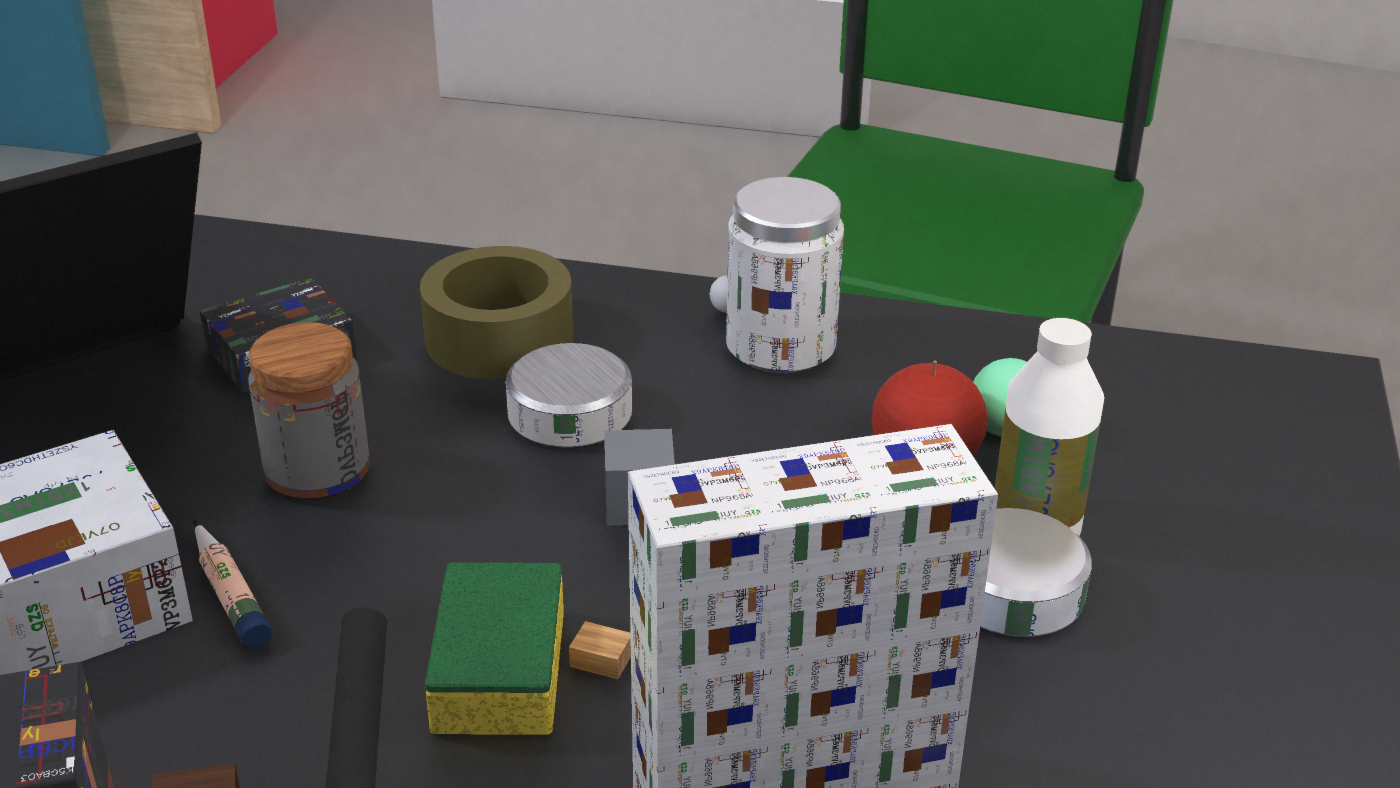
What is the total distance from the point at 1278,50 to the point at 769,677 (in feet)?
10.947

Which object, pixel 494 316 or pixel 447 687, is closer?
pixel 447 687

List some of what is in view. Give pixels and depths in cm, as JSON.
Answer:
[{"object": "block", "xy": [600, 650], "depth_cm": 94.9}, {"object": "jar", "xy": [308, 410], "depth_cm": 103.9}]

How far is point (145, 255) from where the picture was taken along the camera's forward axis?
1151 millimetres

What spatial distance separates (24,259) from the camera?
42.61 inches

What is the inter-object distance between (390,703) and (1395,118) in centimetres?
309.0

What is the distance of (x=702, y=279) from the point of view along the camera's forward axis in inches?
52.01

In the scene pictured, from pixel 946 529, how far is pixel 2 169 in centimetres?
289.0

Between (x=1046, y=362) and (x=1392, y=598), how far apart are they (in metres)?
0.255

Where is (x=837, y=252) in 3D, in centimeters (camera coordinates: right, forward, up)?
(9.5, 117.3, 9.8)

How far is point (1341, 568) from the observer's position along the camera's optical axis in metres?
1.038

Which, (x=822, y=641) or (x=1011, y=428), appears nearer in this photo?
(x=822, y=641)

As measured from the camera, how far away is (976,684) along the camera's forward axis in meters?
0.951

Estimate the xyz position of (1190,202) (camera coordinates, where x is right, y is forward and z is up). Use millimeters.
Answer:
(914, 3158, 357)

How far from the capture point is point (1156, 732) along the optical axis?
0.921m

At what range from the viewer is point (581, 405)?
111.5cm

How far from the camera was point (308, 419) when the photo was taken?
1043 mm
